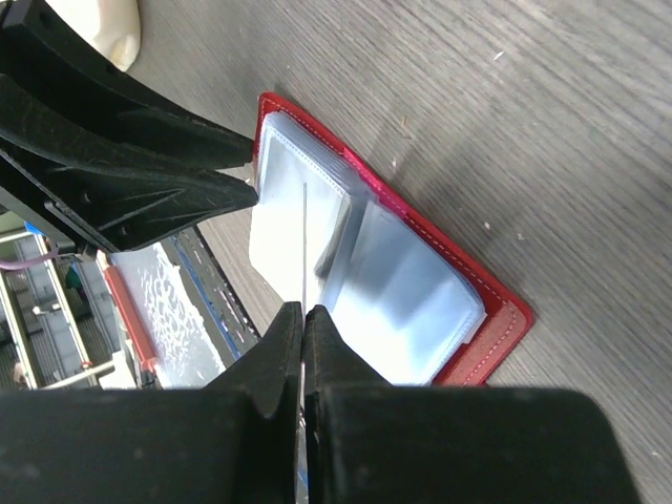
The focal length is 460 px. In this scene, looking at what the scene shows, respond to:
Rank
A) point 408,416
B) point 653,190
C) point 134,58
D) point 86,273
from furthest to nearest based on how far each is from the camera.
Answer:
point 86,273 > point 134,58 > point 653,190 > point 408,416

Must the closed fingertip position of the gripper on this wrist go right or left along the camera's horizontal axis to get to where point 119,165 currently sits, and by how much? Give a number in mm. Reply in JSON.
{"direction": "left", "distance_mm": 82}

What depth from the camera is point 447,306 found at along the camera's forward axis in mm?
164

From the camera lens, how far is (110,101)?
8.21 inches

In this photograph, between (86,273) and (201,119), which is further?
(86,273)

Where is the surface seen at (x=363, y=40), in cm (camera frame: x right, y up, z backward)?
(1.0, 7.8, -16.8)

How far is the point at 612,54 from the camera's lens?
10.8 cm

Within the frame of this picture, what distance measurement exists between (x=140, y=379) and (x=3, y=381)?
334.2 cm

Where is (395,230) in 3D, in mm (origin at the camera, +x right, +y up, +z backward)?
(22, 8, -174)

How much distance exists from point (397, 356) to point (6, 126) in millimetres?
175

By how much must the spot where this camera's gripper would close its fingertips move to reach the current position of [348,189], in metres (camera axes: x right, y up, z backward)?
(0.016, 0.045, -0.033)

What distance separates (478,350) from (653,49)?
104 millimetres

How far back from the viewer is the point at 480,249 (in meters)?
0.16

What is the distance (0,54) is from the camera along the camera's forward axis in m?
0.18

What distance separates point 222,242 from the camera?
358 mm

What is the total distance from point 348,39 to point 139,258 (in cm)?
54.9

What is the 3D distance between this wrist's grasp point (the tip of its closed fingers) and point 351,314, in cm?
6.8

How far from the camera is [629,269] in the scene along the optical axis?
0.393 feet

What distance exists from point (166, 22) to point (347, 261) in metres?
0.23

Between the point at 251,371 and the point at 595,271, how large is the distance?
9.7cm

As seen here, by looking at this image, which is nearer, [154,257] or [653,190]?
[653,190]

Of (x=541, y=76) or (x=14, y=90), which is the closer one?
(x=541, y=76)

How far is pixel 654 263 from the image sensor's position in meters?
0.12

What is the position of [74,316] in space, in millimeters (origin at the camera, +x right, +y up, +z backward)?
(-2195, -541, -3666)

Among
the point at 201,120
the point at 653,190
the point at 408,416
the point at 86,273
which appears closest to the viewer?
the point at 408,416

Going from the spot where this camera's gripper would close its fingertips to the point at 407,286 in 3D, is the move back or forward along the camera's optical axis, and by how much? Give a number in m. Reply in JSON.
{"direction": "forward", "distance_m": 0.028}

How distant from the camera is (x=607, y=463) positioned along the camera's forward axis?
0.03 m
